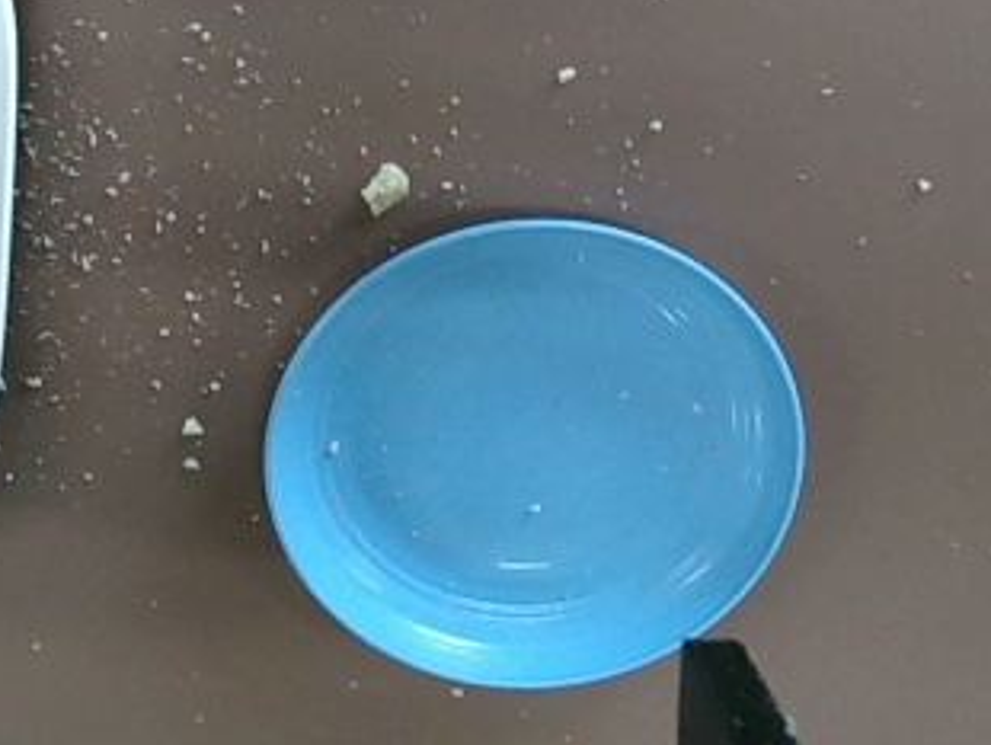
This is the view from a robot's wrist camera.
Operator: I'm curious how wide the blue plate is. Answer in inches.
Robot: 7.8 inches
Operator: what depth is the blue plate at
Answer in inches.
Robot: 18.6 inches
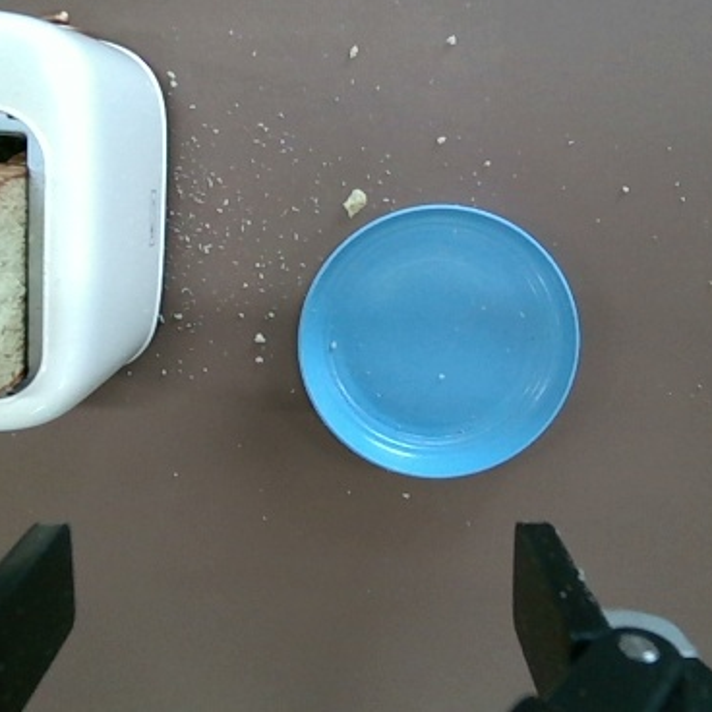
Operator: what depth is the blue plate at
Answer in inches.
Robot: 21.4 inches
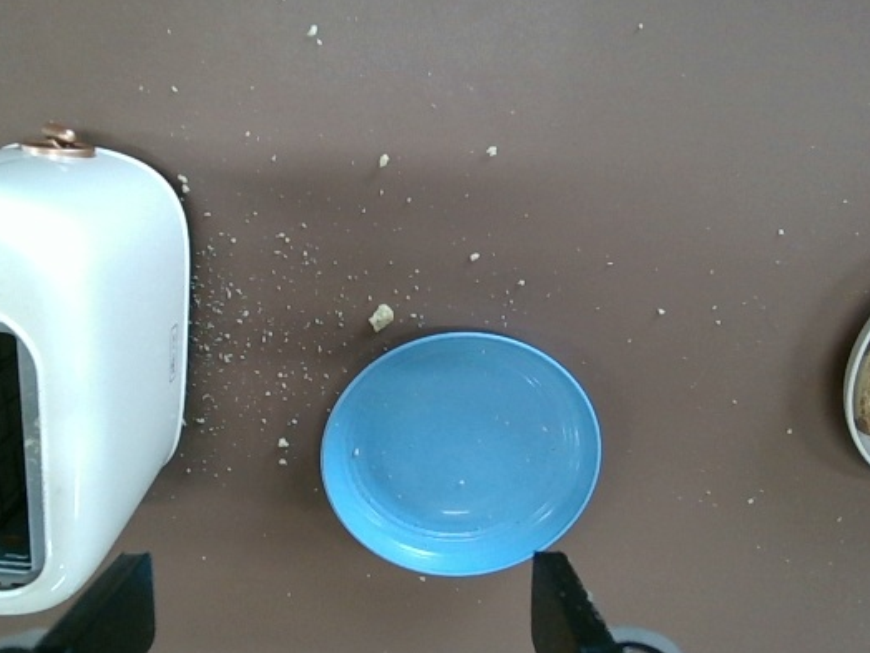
Operator: what depth is the toaster at
Answer in inches.
Robot: 10.6 inches
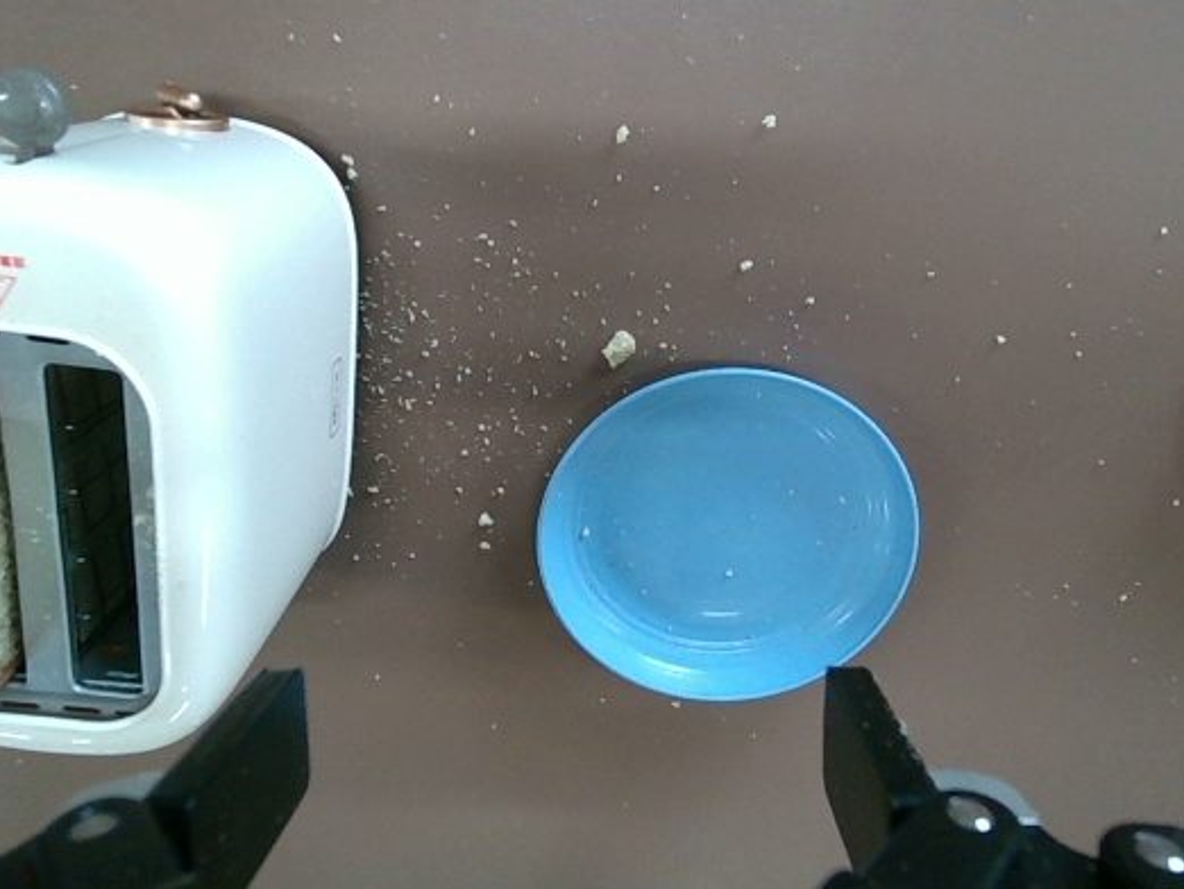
Operator: what depth is the toaster at
Answer in inches.
Robot: 10.6 inches
